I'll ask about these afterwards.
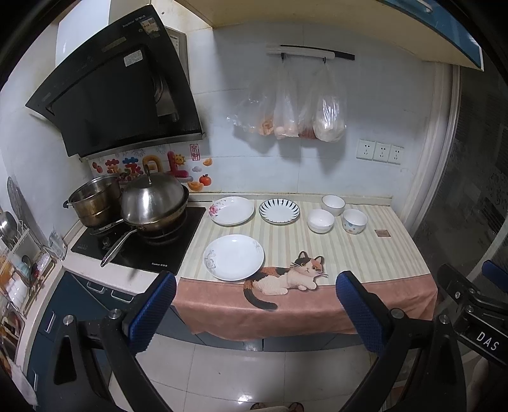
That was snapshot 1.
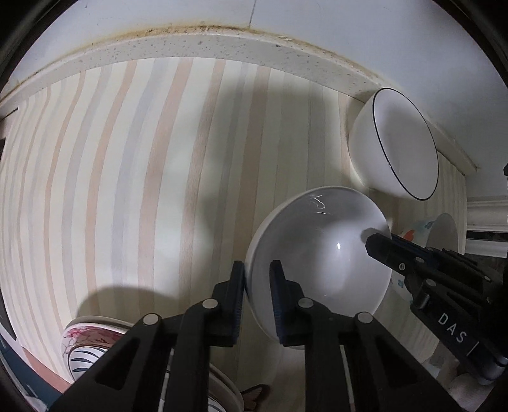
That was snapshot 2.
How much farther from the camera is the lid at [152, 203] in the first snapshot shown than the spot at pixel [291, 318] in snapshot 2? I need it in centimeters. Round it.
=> 54 cm.
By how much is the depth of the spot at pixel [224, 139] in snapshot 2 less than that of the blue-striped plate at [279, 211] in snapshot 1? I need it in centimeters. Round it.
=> 71 cm.
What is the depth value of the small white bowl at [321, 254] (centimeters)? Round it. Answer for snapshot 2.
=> Roughly 14 cm.
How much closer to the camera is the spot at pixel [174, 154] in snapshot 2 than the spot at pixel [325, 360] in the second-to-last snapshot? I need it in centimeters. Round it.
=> 76 cm.
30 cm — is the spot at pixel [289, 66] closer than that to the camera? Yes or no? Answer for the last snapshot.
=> Yes.
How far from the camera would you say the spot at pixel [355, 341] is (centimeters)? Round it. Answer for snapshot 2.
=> Roughly 6 cm.
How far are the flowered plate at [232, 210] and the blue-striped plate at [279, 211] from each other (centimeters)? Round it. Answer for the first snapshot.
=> Roughly 21 cm.
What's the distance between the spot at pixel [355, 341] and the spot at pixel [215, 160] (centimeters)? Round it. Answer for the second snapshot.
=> Roughly 15 cm.
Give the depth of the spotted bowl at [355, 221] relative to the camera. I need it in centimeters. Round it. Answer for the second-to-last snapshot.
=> Roughly 74 cm.
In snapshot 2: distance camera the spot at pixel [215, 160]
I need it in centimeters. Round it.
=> Roughly 15 cm.
